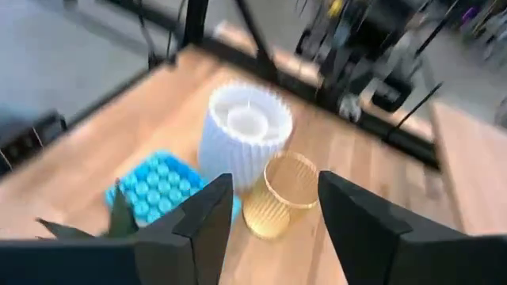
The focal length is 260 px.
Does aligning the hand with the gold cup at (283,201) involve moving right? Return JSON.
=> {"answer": true}
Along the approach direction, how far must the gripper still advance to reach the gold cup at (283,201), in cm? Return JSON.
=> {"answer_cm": 16.7}
